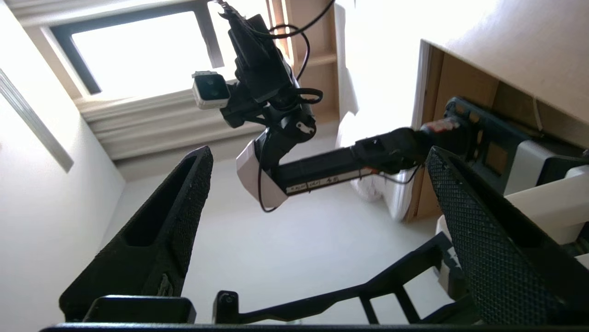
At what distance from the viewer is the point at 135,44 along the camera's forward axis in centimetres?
236.0

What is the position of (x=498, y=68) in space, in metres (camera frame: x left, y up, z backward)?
(-0.345, 0.167, -0.495)

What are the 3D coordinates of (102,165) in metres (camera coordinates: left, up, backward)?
(1.686, 0.019, -2.597)

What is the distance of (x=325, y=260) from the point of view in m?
1.88

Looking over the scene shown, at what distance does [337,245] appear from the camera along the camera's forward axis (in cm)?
193.9

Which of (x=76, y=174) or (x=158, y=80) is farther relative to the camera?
(x=158, y=80)

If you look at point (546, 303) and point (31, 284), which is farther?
point (31, 284)

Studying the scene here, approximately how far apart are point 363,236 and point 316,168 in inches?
58.34

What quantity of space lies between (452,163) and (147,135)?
10.363 ft

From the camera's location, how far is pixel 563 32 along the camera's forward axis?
0.38 meters

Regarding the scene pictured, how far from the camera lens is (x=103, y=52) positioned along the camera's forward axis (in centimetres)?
236.3

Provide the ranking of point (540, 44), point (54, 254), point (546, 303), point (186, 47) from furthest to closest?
point (186, 47), point (54, 254), point (540, 44), point (546, 303)

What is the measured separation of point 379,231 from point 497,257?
2.00 meters

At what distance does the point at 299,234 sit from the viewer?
192.7 centimetres

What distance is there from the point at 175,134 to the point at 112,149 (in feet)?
2.06

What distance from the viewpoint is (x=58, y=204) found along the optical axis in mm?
2003

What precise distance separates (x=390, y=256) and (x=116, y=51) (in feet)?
8.43

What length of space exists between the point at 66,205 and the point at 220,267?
1187 mm

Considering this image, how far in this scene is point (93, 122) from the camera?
269.1cm

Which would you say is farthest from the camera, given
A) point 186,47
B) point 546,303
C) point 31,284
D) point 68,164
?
point 186,47

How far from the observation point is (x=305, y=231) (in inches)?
76.08

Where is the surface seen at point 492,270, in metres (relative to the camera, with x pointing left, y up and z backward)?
(-0.052, -0.027, -0.077)

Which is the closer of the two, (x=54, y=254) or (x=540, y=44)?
(x=540, y=44)
